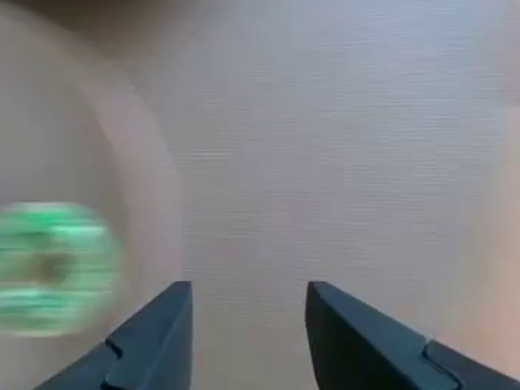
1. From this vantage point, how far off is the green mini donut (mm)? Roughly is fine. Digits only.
195
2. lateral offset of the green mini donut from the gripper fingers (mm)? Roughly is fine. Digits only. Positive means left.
79
